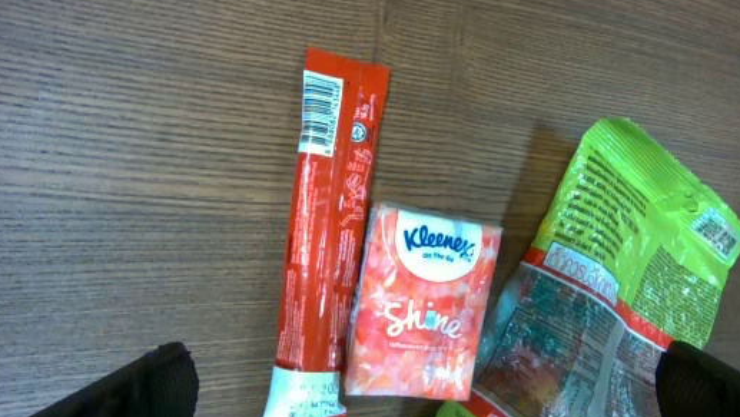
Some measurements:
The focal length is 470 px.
Looking at the image, the Kleenex pack near [427, 303] is positioned relative to the red stick pack near [328, 231] in this vertical direction: down.
From the red stick pack near [328, 231], the jaws are off to the right as seen in the photo.
